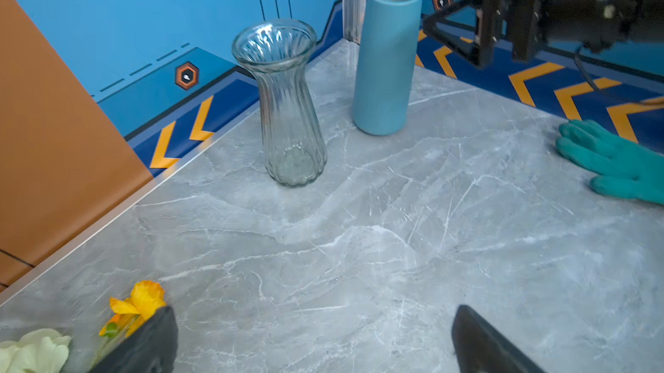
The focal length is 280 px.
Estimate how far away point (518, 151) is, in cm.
47.1
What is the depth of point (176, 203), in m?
0.46
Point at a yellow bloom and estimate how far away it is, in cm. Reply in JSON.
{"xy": [143, 300], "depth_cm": 34.6}
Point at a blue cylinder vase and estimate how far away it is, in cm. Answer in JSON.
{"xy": [386, 57], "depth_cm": 41.1}
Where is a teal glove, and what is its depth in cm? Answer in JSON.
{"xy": [630, 166], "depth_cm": 42.0}
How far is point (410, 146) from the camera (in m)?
0.50
